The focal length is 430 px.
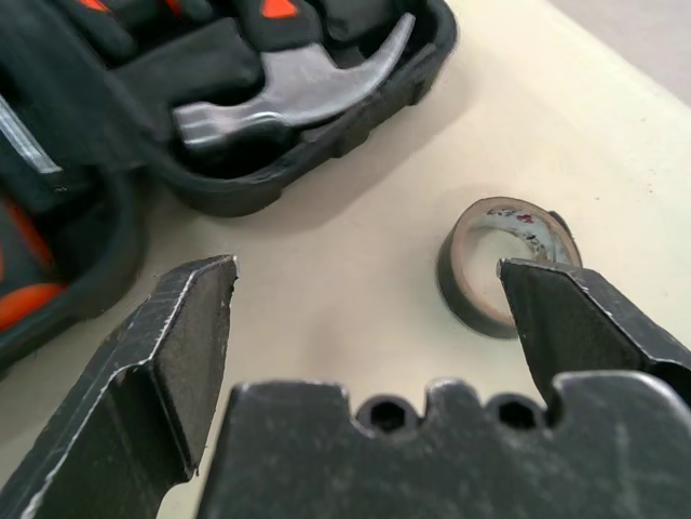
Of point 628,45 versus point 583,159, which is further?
point 628,45

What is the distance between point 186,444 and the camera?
6.6 cm

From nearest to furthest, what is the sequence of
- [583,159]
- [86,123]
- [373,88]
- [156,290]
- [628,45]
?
[156,290] < [86,123] < [373,88] < [583,159] < [628,45]

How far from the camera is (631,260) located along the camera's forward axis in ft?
0.569

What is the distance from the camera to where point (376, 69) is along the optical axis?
0.551 ft

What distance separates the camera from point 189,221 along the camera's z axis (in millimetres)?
161

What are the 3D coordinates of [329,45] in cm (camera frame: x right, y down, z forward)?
(-0.6, -8.8, 18.1)

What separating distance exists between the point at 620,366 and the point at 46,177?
16.8 cm

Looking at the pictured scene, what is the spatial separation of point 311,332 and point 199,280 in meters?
0.075

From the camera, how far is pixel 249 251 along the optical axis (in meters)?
0.158

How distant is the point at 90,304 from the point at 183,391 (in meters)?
0.085

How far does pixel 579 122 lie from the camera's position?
0.654 feet

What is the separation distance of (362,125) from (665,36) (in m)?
0.186

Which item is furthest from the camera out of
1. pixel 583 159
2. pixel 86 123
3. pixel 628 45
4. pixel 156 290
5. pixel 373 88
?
pixel 628 45

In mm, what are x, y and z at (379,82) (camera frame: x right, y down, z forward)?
(14, -67, 167)

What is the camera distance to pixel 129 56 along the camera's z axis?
16.2 cm

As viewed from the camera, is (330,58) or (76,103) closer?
(76,103)

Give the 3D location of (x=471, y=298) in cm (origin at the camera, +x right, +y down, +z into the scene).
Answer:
(4.4, 1.5, 14.7)

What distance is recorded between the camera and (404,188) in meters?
0.175

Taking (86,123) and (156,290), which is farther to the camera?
(86,123)

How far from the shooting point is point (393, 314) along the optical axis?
0.510 feet

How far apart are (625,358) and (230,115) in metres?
0.142

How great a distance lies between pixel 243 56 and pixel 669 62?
215mm
